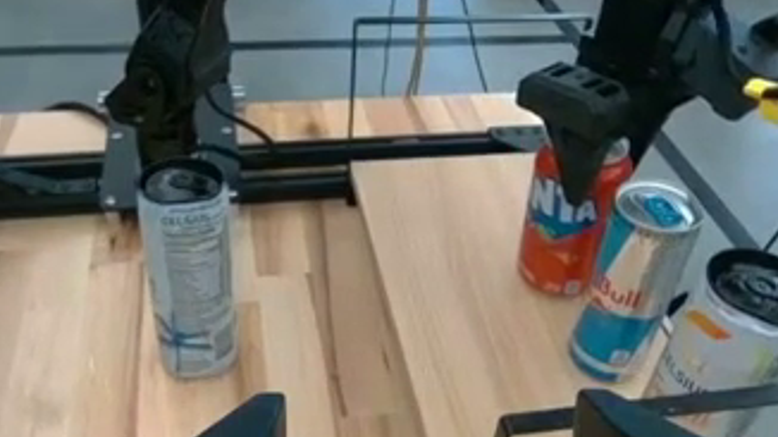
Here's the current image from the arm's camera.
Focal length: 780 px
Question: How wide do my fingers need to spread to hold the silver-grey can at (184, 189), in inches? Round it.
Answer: ~2 inches

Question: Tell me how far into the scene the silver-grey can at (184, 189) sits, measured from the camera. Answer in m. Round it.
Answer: ~0.48 metres

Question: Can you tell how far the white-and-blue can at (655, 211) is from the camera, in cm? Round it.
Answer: ~46 centimetres

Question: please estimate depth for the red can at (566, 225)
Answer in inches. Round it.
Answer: ~21 inches

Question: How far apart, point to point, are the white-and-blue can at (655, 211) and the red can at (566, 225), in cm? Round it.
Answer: ~9 centimetres

